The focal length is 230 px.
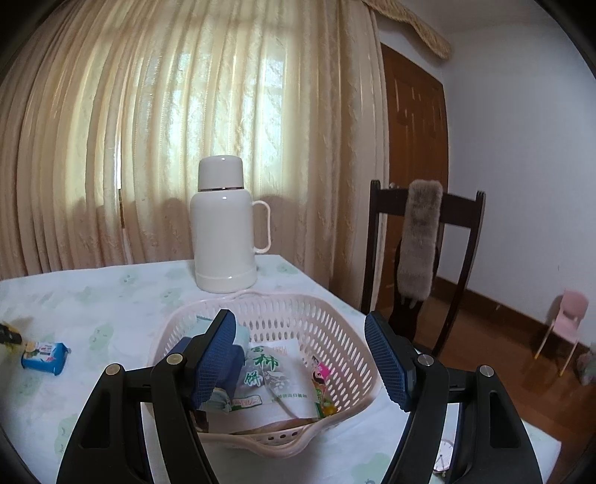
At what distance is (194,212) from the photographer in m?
0.372

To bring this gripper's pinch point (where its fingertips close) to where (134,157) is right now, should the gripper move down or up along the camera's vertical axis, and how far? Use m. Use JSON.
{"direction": "up", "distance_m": 0.396}

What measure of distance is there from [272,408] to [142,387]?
0.317 feet

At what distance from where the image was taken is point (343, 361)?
181 millimetres

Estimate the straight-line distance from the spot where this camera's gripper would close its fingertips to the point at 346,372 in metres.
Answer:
0.088

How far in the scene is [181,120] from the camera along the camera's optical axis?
74.6 centimetres

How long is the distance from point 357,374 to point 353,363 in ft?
0.038

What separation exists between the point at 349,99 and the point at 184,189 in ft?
3.098

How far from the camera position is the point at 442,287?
6.274 ft

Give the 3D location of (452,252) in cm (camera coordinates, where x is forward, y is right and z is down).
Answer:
(182.0, 144.8, 0.8)

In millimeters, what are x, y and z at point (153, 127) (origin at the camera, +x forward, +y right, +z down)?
(675, -577, -495)

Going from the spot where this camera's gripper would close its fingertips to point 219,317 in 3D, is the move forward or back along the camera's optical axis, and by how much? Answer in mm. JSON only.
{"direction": "back", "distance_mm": 29}

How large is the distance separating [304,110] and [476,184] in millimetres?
1641

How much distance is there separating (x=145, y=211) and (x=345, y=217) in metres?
0.955

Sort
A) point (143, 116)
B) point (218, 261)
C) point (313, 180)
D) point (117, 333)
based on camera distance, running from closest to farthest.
point (117, 333)
point (218, 261)
point (143, 116)
point (313, 180)

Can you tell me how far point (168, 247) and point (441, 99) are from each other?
2493 millimetres

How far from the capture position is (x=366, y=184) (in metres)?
1.105

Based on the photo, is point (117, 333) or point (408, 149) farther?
point (408, 149)

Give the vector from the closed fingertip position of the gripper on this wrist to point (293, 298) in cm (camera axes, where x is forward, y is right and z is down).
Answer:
(11.5, -0.7, 1.3)

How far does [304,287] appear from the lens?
16.96 inches

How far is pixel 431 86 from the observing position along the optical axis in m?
1.413

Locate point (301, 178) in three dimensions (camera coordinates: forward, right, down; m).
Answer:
(1.003, 0.013, -0.335)

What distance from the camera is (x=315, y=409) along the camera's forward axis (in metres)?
0.120

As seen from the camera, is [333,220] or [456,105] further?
[456,105]

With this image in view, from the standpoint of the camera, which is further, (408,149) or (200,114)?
(408,149)

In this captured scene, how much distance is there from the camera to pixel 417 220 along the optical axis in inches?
24.38

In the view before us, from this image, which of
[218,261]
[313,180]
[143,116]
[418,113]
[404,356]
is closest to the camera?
[404,356]
